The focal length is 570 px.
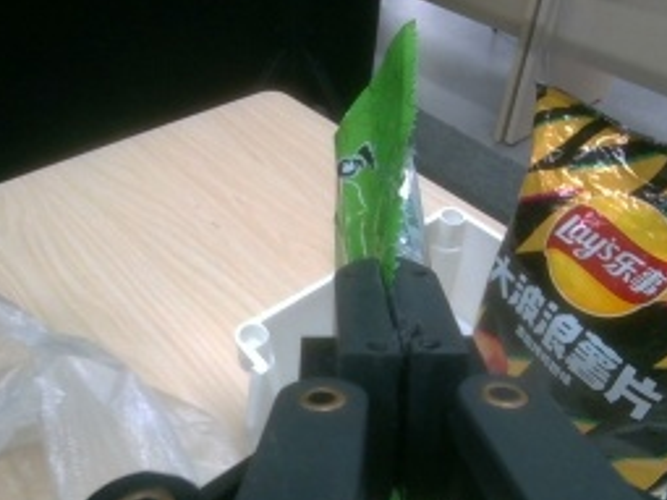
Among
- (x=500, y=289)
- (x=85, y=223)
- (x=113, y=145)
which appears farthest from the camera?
(x=113, y=145)

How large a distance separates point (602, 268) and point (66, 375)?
24.7 cm

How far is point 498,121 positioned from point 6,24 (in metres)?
1.40

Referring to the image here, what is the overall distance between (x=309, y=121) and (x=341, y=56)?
930 millimetres

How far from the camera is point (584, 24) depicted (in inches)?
60.85

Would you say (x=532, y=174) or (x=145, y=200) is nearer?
(x=532, y=174)

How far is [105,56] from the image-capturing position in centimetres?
123.3

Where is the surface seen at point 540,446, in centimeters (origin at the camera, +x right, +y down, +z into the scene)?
(2.2, 2.1, 6.1)

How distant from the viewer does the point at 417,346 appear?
3.15 inches

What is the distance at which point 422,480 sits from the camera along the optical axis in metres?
0.08

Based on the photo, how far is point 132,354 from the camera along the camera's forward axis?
1.339 feet

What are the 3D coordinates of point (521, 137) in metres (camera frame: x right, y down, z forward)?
(0.617, -0.368, 1.878)

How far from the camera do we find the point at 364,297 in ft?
0.31

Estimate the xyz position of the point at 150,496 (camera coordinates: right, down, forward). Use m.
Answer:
(-0.019, 0.025, 0.057)

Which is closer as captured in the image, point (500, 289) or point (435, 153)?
point (500, 289)

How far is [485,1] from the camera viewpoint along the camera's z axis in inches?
68.08

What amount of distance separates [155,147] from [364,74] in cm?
99.1

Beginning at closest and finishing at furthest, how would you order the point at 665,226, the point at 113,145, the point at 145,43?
the point at 665,226 < the point at 113,145 < the point at 145,43

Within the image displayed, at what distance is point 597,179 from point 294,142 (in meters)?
0.41

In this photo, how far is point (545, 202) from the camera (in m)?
0.29

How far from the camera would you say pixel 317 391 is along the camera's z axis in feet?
0.24

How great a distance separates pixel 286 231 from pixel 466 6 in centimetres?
153.9

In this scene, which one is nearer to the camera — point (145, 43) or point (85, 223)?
point (85, 223)
